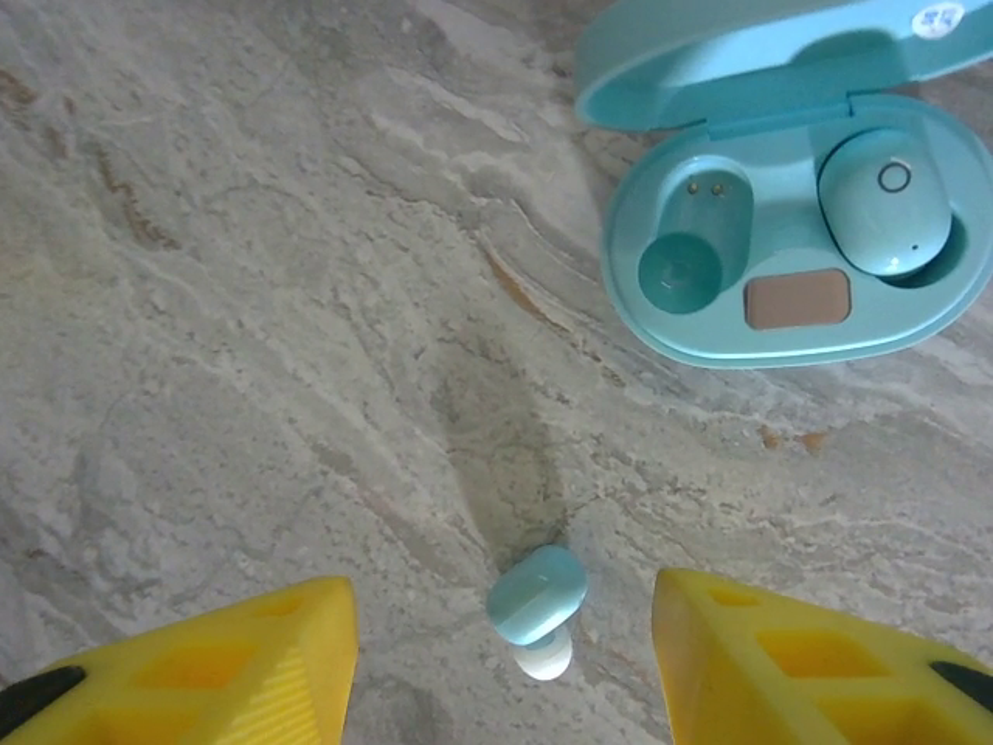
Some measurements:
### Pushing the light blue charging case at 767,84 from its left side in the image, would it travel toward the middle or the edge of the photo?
The edge

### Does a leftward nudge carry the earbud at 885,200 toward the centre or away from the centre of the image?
Toward the centre

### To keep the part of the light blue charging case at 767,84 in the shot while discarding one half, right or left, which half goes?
Left

